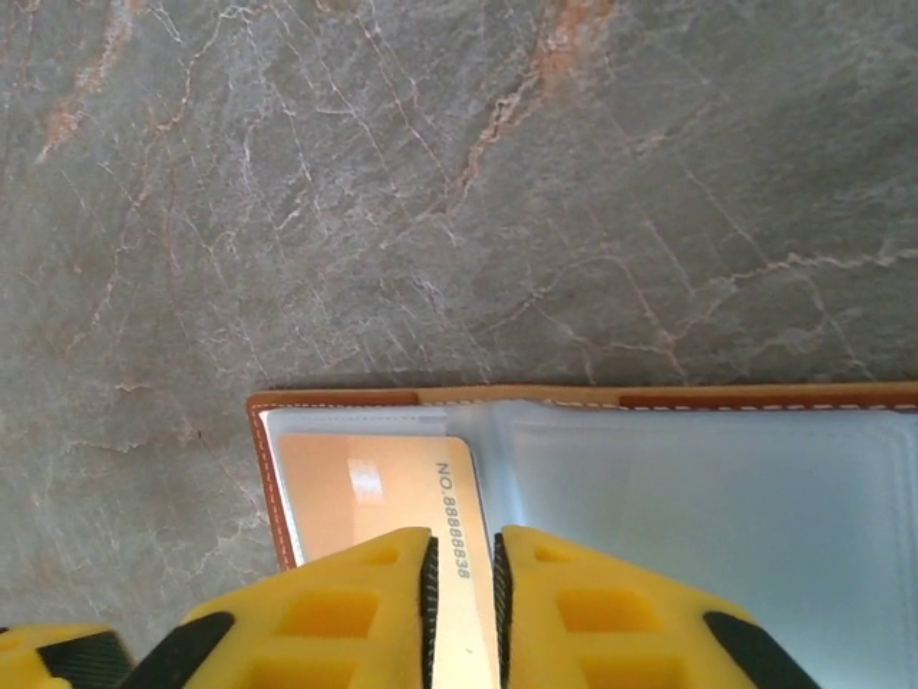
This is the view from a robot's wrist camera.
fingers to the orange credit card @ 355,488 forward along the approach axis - 2.8 cm
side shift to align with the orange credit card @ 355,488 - left by 2.5 cm
